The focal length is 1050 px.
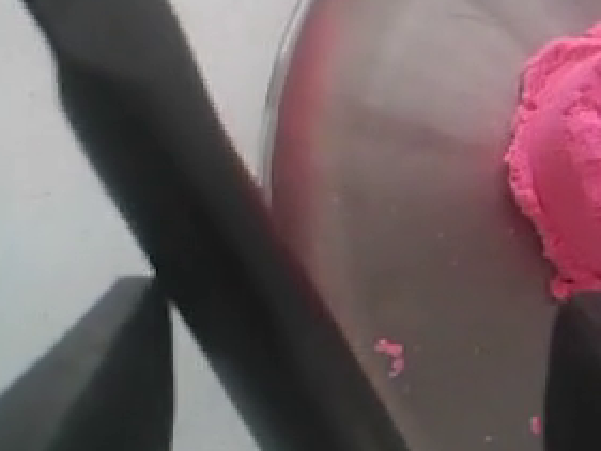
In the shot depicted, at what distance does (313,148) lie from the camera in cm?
27.1

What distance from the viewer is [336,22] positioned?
0.28 m

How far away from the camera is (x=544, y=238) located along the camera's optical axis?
26.9 centimetres

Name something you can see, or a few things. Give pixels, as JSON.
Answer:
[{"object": "black knife", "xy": [159, 133]}]

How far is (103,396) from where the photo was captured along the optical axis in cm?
9.4

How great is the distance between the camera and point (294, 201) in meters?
0.27

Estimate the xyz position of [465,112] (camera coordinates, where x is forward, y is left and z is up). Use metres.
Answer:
(0.275, -0.044, 0.030)

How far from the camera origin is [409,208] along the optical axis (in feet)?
0.89

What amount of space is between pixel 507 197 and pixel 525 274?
2.0 centimetres

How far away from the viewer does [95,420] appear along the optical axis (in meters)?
0.09

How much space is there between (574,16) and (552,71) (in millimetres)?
19

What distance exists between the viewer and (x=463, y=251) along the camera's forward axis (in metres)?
0.27

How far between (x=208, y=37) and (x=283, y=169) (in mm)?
44

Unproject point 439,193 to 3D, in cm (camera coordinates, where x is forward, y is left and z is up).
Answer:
(27.2, -3.6, 0.8)

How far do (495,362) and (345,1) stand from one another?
10.2 cm
